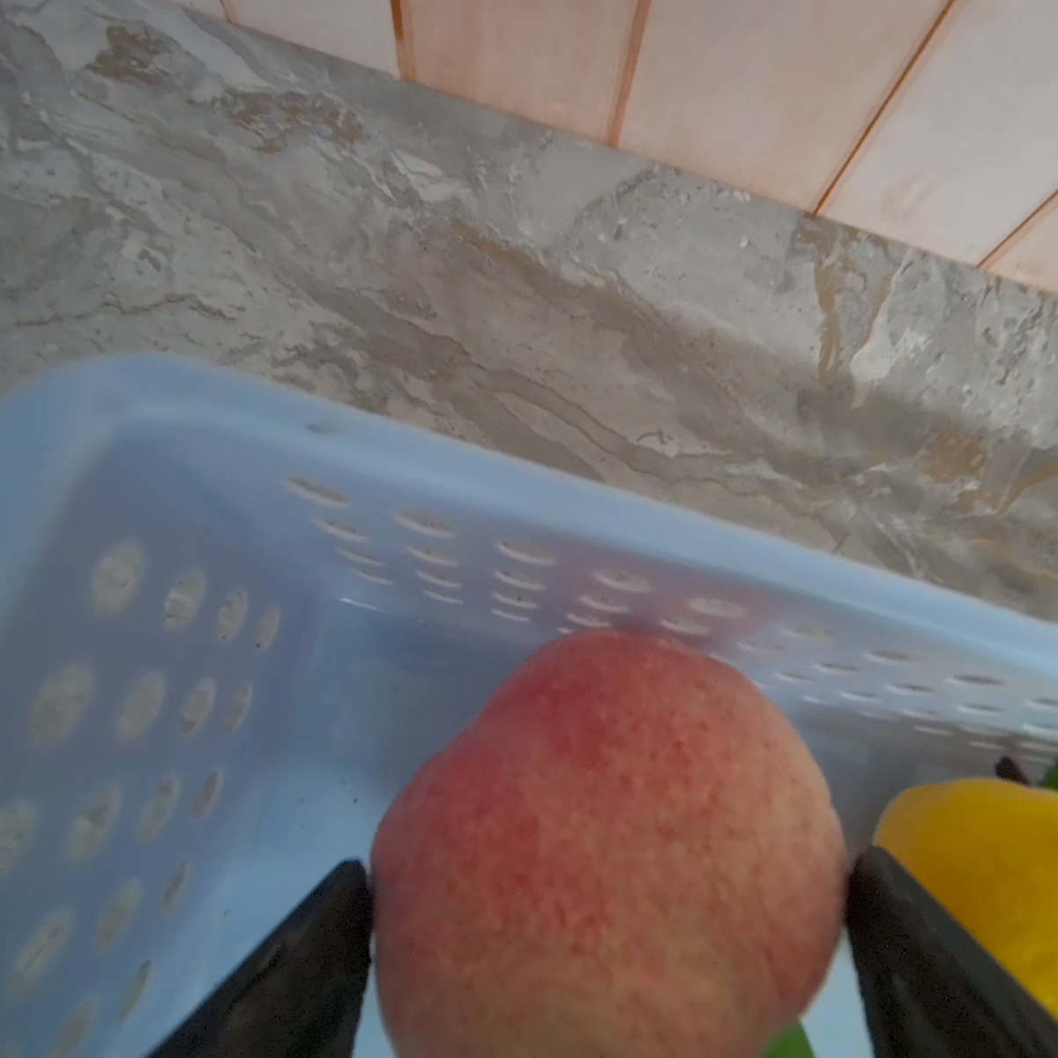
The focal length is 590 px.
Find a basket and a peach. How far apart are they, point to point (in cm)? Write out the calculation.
Basket: at (212, 589), depth ≈ 9.4 cm
Peach: at (612, 868), depth ≈ 7.5 cm
Offset across the image ≈ 7.1 cm
Depth offset = 9.4 - 7.5 = 1.9 cm
Total distance = √(offset across the image² + depth offset²) = √(7.1² + 1.9²) = 7.3 cm
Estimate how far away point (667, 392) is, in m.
0.172
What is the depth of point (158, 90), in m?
0.162
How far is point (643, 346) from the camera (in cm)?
17.4
